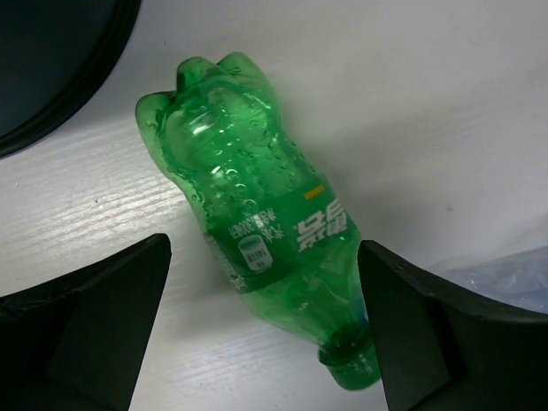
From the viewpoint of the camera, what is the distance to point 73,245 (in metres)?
0.185

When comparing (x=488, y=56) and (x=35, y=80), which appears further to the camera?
(x=488, y=56)

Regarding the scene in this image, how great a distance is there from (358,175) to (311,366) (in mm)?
111

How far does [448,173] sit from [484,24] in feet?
0.285

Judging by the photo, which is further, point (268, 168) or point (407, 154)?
point (407, 154)

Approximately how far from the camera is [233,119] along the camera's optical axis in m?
0.140

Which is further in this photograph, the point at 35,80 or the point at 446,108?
the point at 446,108

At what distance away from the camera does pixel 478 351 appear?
0.200 ft

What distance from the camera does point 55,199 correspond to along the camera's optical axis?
184 mm

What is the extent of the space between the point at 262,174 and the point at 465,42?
0.488 feet

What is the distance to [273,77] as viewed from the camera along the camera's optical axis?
0.189 metres

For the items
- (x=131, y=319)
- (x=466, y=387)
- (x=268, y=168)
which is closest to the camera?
(x=466, y=387)

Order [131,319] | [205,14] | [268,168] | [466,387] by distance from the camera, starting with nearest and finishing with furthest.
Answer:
[466,387], [131,319], [268,168], [205,14]

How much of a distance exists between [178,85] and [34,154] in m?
0.096

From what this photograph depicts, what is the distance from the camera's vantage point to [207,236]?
14.6 cm

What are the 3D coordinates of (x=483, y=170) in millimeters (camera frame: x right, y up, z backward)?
(121, 20, -199)

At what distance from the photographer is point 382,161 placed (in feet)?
0.638

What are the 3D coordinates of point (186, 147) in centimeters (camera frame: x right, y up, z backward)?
(-3.5, 2.3, -14.1)

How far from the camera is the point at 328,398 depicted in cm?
19.8

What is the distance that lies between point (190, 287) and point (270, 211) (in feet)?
0.268

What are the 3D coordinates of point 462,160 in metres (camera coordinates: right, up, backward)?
(0.108, 0.026, -0.198)

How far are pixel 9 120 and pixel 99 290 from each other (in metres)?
0.124

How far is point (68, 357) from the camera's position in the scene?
8.0cm
